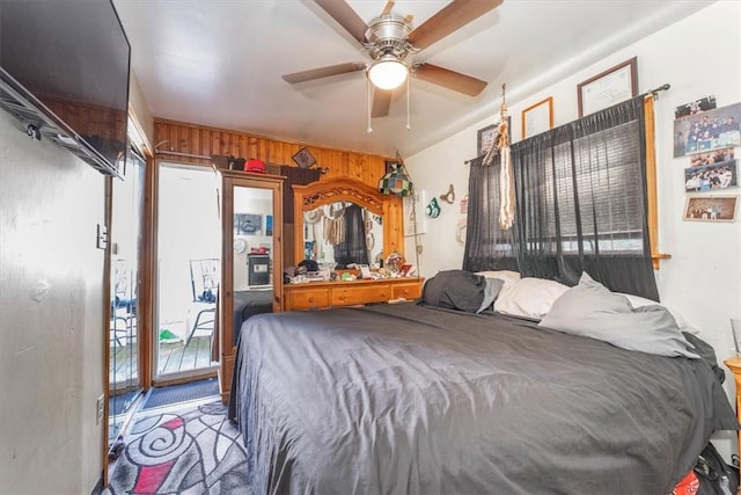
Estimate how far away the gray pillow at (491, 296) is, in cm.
236.3
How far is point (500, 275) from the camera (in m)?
2.490
